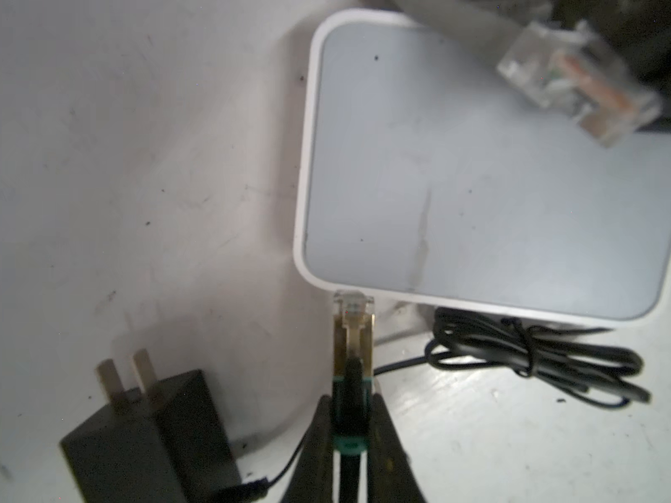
Could you estimate how far the spot at pixel 42,75 is from the camera?
Answer: About 10.1 cm
What distance separates the spot at pixel 349,224 from the camera?
Answer: About 7.9 cm
Quick one: depth of the white worktop near 79,174?
Answer: About 10.5 cm
Give the depth of the spot at pixel 229,138 relative to the camera.
Answer: About 9.8 cm
I'd like the distance from the camera to the spot at pixel 189,447.
Answer: About 9.4 cm
what is distance of the spot at pixel 126,238 to the camera
Answer: About 10.7 cm
